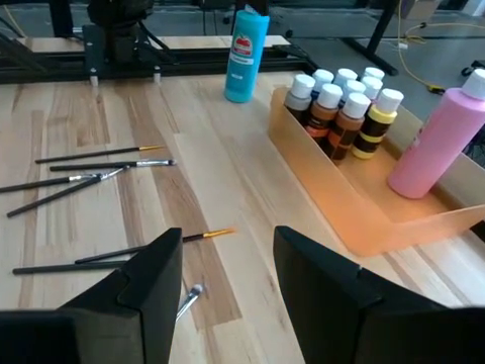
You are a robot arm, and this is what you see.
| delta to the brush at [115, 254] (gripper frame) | Left: 10 cm, down: 12 cm, forward: 18 cm. |
